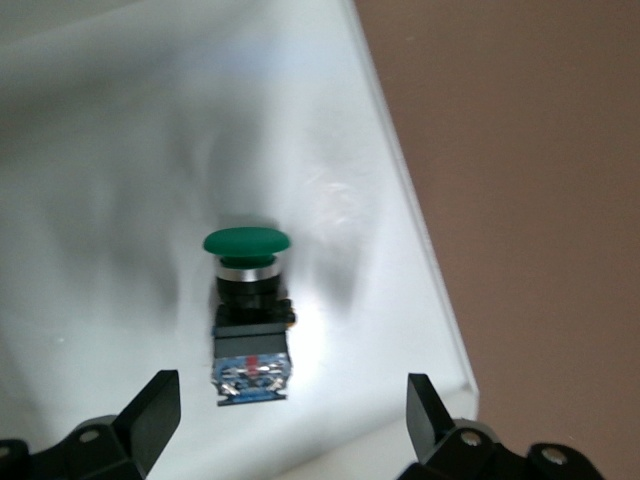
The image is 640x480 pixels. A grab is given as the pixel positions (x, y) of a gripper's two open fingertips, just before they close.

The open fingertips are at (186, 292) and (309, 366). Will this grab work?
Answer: Yes

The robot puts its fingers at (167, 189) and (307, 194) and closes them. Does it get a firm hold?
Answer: No

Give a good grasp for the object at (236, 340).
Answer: [[193, 311], [309, 303]]

